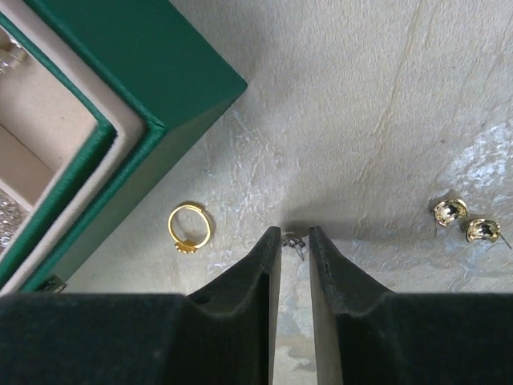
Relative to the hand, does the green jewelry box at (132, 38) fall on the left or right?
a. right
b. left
b

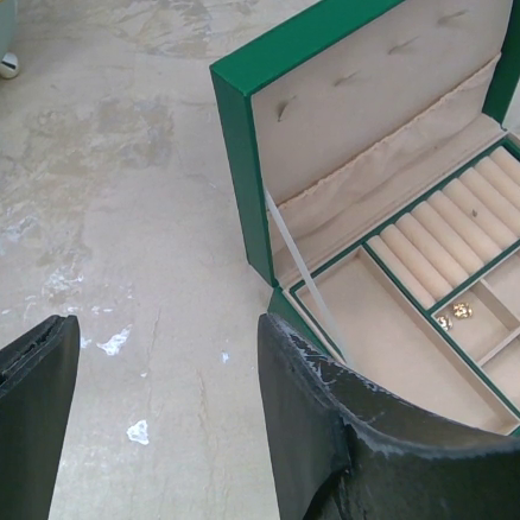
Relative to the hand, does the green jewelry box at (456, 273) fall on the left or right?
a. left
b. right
b

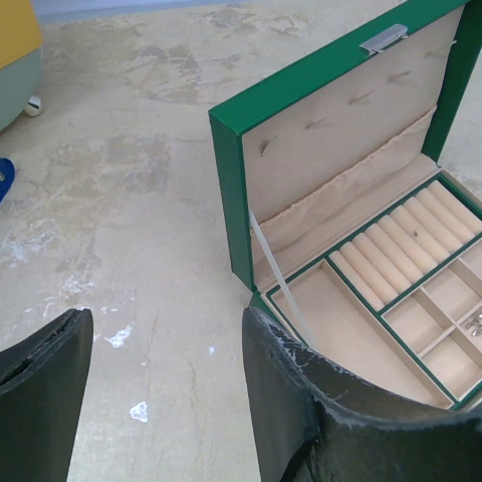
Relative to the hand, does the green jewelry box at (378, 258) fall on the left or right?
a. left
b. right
b

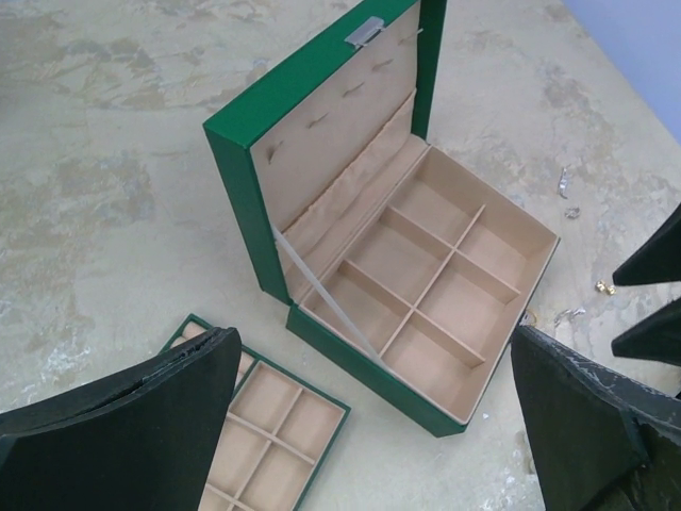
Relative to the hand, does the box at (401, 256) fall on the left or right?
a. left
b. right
b

